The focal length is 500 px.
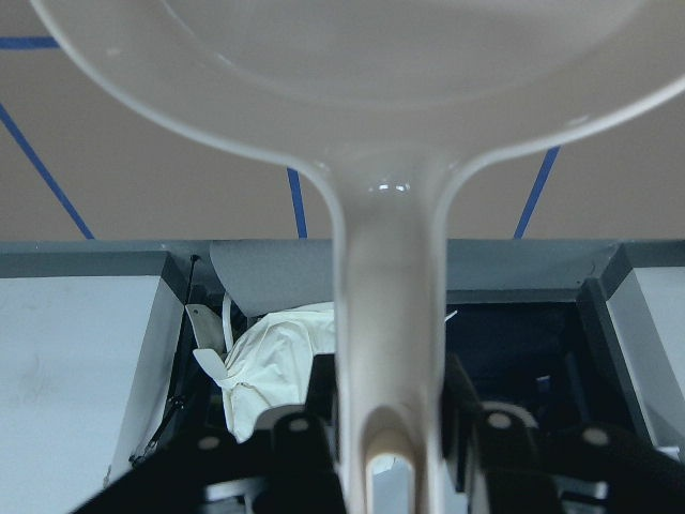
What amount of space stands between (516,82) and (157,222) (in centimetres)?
44.9

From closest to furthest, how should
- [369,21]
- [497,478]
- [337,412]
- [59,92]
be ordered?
[497,478] < [337,412] < [369,21] < [59,92]

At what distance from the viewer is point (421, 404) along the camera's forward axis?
14.6 centimetres

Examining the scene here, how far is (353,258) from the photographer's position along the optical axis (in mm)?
150

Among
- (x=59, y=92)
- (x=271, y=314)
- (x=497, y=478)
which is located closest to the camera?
(x=497, y=478)

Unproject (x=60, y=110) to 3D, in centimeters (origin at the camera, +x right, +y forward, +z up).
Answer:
(-24.4, 41.9, 12.2)

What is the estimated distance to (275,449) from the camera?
99mm

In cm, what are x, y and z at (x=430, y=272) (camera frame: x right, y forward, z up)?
(2.4, 14.9, -0.5)

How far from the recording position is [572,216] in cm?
53.8

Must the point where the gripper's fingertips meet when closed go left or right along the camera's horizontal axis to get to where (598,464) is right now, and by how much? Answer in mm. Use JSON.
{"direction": "right", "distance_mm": 37}

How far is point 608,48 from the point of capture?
163mm

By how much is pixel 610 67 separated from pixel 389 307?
101 mm

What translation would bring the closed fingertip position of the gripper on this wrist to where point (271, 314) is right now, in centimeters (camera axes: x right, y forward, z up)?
(-23.3, 122.7, -12.4)

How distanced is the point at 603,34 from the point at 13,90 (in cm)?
43.0

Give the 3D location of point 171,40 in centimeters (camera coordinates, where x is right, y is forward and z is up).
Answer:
(-6.3, 17.4, 7.5)

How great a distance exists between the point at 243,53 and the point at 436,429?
14.7 centimetres

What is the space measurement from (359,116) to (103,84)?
82 millimetres

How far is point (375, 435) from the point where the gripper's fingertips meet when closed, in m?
0.019

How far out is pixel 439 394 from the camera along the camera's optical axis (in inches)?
5.77

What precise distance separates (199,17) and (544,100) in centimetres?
12.4

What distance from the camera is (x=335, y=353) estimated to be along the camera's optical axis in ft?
0.506

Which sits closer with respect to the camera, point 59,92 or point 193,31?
point 193,31

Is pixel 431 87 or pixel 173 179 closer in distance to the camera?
pixel 431 87

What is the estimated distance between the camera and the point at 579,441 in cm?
10.3

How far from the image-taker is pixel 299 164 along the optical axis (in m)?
0.153

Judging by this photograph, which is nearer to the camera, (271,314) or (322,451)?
(322,451)

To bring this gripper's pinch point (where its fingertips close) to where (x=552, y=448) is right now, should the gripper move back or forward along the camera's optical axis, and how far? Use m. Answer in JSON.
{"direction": "back", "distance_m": 0.055}
